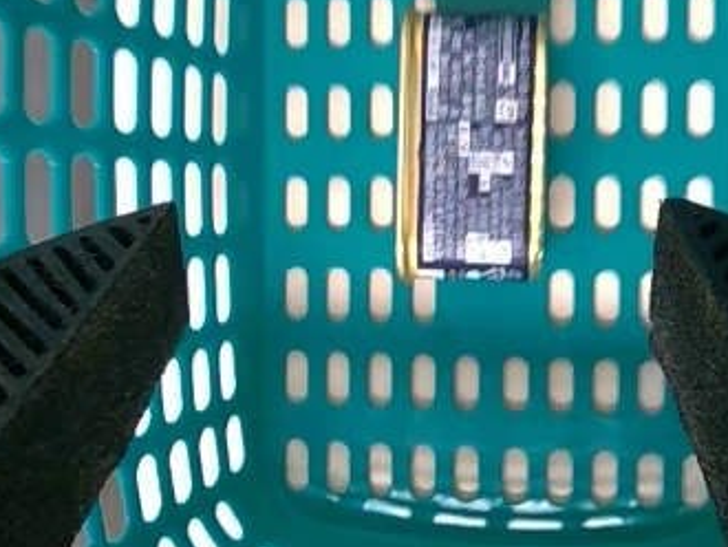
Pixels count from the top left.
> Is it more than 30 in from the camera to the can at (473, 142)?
No.
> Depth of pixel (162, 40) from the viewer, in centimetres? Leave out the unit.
30.0
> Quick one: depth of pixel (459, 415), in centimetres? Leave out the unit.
36.1
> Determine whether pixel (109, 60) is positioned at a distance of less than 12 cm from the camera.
No.
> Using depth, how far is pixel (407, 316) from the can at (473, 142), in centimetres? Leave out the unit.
9.5
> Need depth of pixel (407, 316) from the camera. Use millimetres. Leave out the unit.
362
